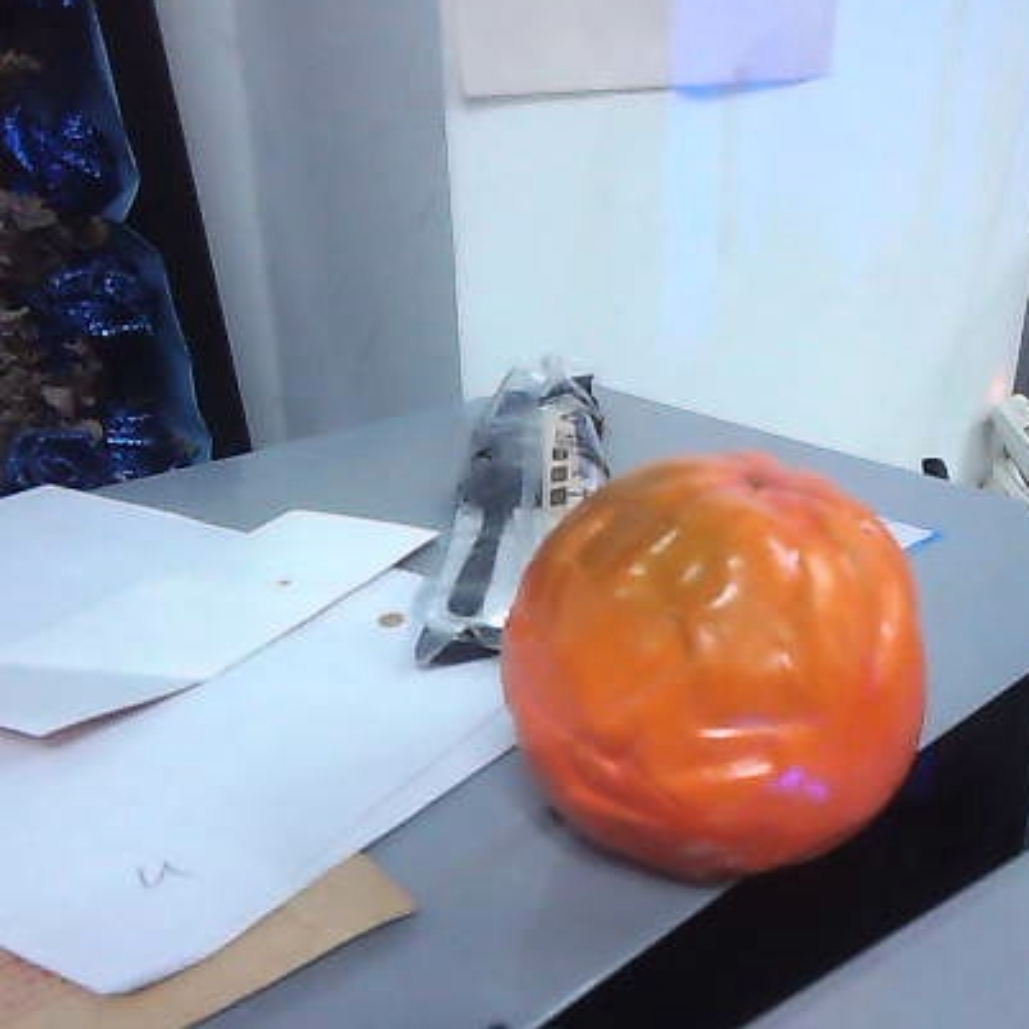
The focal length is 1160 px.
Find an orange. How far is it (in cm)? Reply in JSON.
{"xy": [717, 661], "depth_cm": 18.3}
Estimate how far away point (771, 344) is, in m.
0.772
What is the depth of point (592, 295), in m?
0.648
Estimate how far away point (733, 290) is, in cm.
72.7
